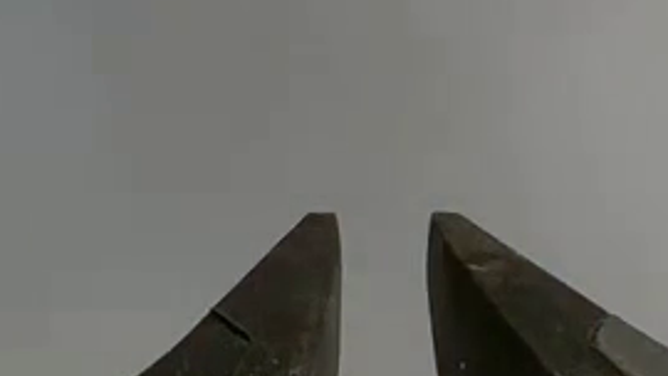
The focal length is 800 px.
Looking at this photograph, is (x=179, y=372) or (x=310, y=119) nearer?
(x=179, y=372)

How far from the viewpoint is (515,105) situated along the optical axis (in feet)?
0.683

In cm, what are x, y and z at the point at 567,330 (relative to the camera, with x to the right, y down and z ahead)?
(2.1, 1.3, 7.5)

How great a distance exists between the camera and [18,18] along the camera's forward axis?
0.186m

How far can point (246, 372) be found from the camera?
0.065 meters

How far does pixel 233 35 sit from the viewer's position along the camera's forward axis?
0.637 feet

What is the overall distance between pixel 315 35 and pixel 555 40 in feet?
0.208

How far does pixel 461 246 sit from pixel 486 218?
0.117m

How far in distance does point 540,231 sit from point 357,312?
5.3 cm

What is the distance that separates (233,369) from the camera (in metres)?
0.066

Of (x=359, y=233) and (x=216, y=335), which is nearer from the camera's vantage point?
(x=216, y=335)

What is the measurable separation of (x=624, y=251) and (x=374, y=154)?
0.074 m

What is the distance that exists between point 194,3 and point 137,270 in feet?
0.219

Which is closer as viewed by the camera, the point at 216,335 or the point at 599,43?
the point at 216,335

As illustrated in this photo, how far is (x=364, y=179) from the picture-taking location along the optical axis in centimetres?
20.4

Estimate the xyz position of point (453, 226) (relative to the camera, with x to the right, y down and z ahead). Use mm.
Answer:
(15, 5, 102)

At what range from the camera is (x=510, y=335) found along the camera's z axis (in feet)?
0.255

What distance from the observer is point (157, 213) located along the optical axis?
0.197 m

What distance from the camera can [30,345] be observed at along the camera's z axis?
0.644 ft

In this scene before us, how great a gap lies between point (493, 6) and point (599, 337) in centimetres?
14.5

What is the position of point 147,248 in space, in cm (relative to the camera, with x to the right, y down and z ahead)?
(-4.6, 1.4, 19.8)
